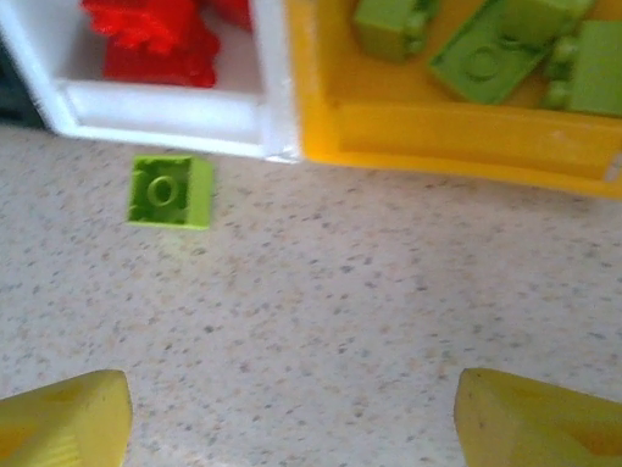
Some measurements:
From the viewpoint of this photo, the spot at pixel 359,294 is 20.7 cm away.
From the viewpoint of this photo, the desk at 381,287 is 20.5 cm away.
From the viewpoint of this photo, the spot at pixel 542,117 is 15.2 cm away.
